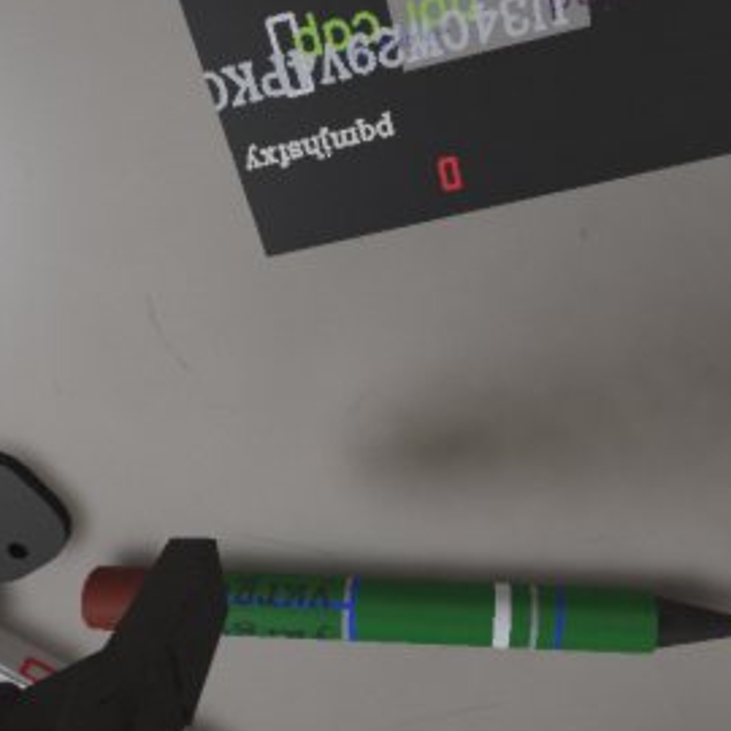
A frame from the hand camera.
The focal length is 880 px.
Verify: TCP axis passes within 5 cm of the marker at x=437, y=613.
yes

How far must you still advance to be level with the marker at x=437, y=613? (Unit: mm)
17

